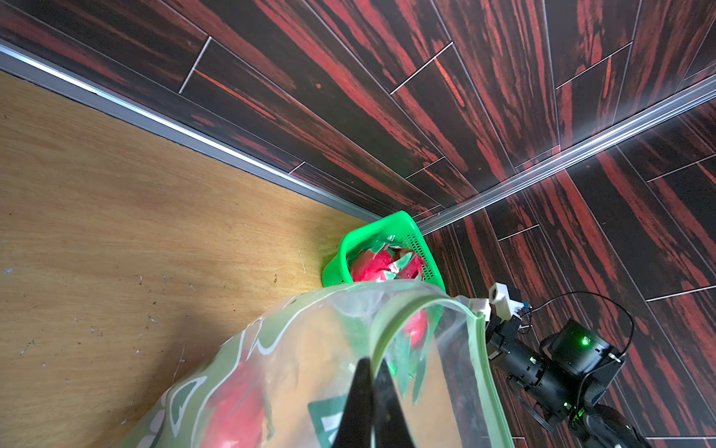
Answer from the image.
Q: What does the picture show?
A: A robot gripper is near a clear plastic bag with pale green edges, with a green basket holding red packages behind it on a wooden surface and another robot arm at the right.
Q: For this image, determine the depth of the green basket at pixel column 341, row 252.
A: around 43.1 cm
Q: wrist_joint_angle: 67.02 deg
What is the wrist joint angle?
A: The wrist joint angle is 67.02 degrees.
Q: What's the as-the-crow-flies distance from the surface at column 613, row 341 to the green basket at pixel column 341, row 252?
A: around 64.4 cm
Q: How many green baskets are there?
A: Just one.
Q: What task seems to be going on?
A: Bagging items from a basket.
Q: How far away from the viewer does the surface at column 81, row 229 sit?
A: around 26.7 cm
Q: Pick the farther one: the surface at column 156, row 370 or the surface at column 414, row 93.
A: the surface at column 414, row 93
